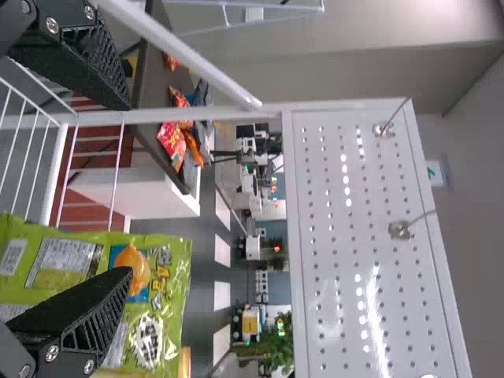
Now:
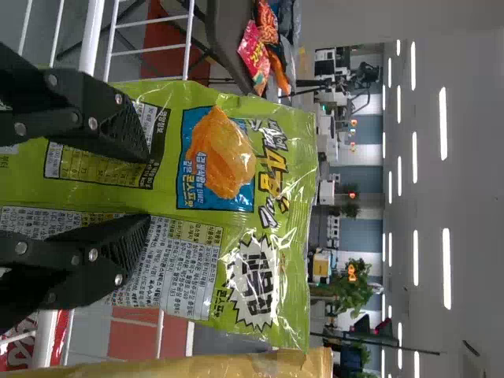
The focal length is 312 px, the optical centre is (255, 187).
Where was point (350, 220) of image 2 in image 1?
[277, 273]
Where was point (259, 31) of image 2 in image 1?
[176, 120]
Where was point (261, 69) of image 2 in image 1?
[177, 150]
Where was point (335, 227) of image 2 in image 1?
[263, 282]
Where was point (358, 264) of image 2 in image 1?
[287, 317]
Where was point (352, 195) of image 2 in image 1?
[277, 249]
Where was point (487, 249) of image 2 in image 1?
hidden
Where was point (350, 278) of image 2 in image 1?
[280, 333]
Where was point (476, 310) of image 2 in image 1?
hidden
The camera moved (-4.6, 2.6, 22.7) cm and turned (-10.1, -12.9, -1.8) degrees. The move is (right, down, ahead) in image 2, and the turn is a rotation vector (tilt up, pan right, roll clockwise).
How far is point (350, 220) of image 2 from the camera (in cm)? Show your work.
In image 1: (277, 273)
Lens distortion: small
With the camera's turn undone = (277, 273) rotated by (10.1, 12.9, 1.8) degrees = (346, 220)
Disparity in x = 346 − 350 = -4 px, too small to triangulate
Depth by eye ≈ 766.5 cm
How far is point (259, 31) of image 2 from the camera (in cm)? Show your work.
In image 1: (176, 120)
Lens distortion: small
With the camera's turn undone = (176, 120) rotated by (10.1, 12.9, 1.8) degrees = (249, 61)
Disparity in y = 61 − 31 = 30 px
Pixels from centre = 61 − 187 = -126 px
Depth = (focal length × move down − pixels from centre × move ahead) / disparity = (312 × 2.6 − (-126) × 22.7) / 30 = (811.2 − (-2860.2)) / 30 = 3671.4 / 30 = 122.4 cm
